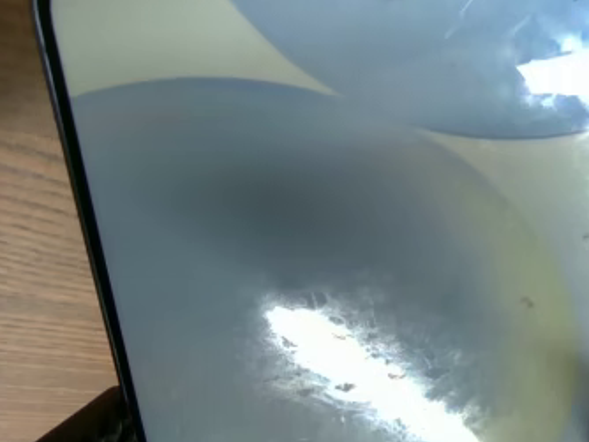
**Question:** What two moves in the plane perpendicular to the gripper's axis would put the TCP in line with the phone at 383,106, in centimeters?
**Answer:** right by 0.5, then up by 5.4

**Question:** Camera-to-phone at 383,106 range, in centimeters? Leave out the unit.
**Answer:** 6.6

